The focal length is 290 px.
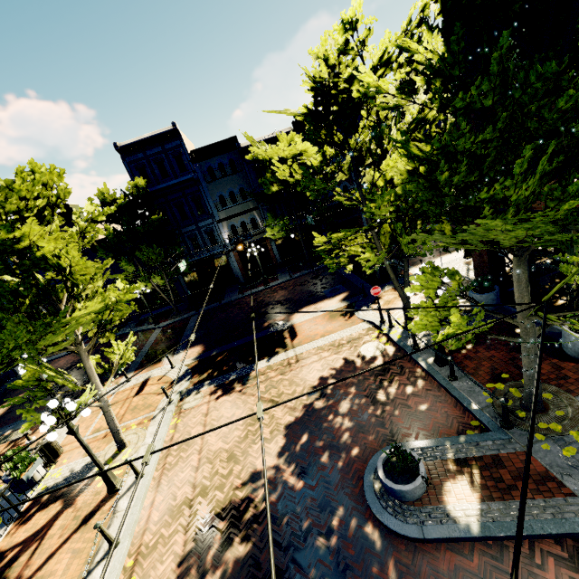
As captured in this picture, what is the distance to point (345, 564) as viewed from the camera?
5.88 metres

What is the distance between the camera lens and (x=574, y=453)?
622cm

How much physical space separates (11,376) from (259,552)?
28.0 metres

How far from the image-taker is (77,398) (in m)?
16.8

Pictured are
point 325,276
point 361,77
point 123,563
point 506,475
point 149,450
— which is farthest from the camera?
point 325,276

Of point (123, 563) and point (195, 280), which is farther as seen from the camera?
point (195, 280)

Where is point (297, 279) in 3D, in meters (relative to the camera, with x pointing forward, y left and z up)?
(24.05, -0.64, 0.86)

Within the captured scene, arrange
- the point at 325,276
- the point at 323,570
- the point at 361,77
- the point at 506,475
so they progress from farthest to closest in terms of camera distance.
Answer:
the point at 325,276
the point at 506,475
the point at 323,570
the point at 361,77

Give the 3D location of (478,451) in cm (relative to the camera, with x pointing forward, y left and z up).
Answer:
(689, -449, -387)

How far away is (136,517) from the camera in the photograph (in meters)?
8.25

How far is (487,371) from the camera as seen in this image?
900 centimetres

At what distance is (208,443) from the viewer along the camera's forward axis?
10.2m

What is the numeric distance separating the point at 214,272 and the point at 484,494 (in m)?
26.7

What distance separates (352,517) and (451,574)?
2.04 m

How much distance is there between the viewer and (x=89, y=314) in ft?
28.3

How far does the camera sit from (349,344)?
13.0 meters

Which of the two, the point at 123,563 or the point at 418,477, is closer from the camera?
the point at 418,477

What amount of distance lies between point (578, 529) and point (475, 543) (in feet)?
5.67

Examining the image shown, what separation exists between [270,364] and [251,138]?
1663 cm

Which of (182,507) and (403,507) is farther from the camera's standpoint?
(182,507)

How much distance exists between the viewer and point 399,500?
20.9ft

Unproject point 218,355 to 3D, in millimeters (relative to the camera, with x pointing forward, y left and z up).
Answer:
(15969, 3917, -3668)

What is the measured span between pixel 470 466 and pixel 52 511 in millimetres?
12691
